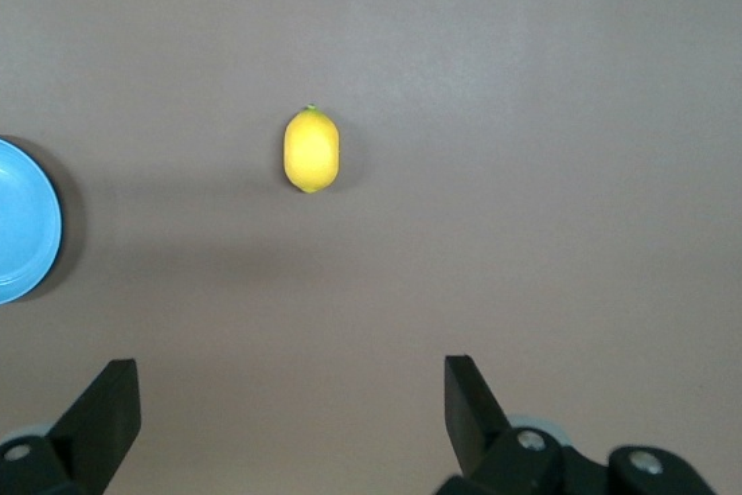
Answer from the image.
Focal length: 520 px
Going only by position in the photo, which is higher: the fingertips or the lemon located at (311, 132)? In the photo, the lemon located at (311, 132) appears higher than the fingertips.
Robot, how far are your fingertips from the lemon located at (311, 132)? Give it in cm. It measures 38.9 cm.
